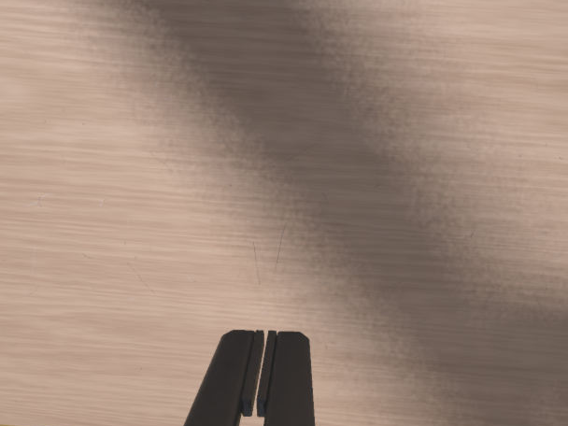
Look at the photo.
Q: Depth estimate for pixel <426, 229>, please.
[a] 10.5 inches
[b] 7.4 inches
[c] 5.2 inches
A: [b] 7.4 inches
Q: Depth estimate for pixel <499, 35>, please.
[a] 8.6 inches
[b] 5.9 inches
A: [b] 5.9 inches
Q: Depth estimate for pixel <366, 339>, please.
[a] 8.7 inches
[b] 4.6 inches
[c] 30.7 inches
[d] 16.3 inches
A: [a] 8.7 inches
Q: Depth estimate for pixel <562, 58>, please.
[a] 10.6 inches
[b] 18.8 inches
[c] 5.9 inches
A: [c] 5.9 inches
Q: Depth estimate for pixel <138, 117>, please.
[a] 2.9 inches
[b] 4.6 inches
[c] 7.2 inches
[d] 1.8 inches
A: [c] 7.2 inches
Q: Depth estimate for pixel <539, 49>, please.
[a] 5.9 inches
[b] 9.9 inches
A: [a] 5.9 inches
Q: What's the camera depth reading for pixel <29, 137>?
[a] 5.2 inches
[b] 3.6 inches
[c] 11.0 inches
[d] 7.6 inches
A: [d] 7.6 inches
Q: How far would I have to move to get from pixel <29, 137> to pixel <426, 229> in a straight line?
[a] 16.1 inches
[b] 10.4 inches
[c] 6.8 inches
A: [c] 6.8 inches
